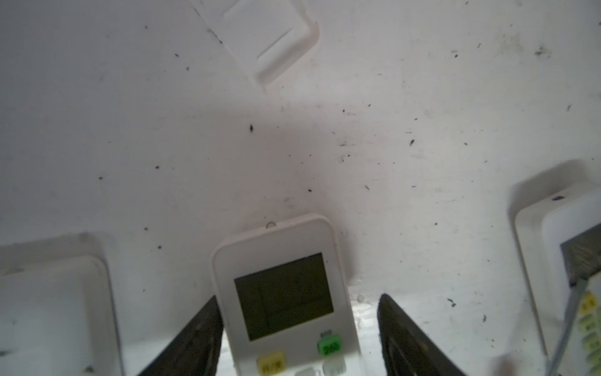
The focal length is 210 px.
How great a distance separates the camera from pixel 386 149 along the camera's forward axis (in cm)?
10.9

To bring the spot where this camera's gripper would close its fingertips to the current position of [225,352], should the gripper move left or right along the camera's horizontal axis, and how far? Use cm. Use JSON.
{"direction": "left", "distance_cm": 3.5}

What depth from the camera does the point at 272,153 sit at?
102 millimetres

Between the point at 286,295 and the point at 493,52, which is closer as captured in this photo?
the point at 286,295

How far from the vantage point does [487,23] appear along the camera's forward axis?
0.12m

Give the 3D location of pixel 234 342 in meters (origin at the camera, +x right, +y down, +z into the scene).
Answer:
(-0.027, 0.062, 0.088)

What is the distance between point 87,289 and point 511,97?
8.85 inches

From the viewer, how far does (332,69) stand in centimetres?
10.4

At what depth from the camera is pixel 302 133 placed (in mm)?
103

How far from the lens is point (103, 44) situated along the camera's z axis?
9.0cm

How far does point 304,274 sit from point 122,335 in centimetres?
8.8

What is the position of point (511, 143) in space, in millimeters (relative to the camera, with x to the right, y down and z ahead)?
(119, -21, 119)

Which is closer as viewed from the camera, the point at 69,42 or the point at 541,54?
the point at 69,42

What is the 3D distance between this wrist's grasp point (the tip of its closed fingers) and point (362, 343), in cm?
4.9

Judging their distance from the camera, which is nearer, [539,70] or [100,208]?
[100,208]

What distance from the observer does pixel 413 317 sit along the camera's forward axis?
11.6 cm

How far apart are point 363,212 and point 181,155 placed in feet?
0.30

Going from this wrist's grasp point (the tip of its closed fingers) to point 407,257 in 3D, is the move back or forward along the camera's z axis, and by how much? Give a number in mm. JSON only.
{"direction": "forward", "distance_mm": 20}

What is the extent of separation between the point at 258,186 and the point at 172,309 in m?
0.07

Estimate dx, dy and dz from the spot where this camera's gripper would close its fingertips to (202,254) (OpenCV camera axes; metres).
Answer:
(-0.045, -0.019, 0.006)

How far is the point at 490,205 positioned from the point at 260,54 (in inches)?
5.66

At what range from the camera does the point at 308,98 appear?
0.337ft

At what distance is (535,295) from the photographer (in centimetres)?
12.1

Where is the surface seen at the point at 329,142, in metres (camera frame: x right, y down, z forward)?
(0.015, -0.019, 0.105)

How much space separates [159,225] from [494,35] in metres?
0.20
